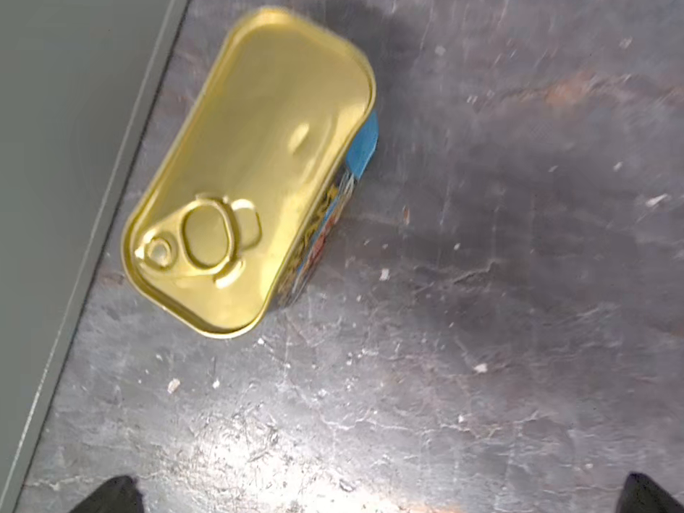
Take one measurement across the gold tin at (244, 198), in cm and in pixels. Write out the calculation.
Physical span: about 10.2 cm
Edge pixels: (180, 318), (333, 34)
Apparent span = sqrt((333 - 180)^2 + (318 - 34)^2) = 323 px
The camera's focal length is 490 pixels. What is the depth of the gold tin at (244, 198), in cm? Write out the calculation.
Distance = focal length * physical span / apparent span = 490 * 10.2 / 323 = 15.5 cm
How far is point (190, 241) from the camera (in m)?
0.163
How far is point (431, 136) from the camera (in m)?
0.207
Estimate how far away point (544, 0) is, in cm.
20.7
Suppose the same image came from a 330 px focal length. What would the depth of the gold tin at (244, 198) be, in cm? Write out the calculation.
Distance = focal length * physical span / apparent span = 330 * 10.2 / 323 = 10.4 cm
